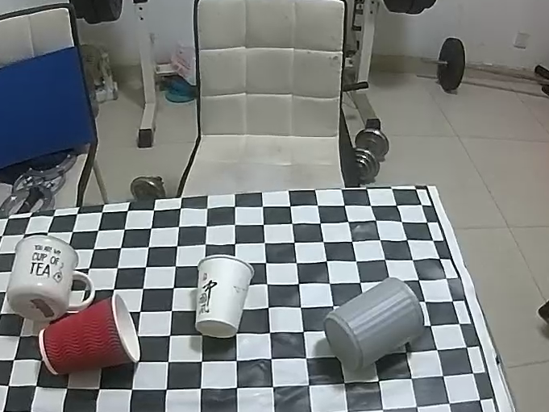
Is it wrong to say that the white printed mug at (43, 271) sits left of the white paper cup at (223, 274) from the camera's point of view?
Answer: no
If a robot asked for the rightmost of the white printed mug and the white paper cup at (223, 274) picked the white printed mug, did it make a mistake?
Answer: yes
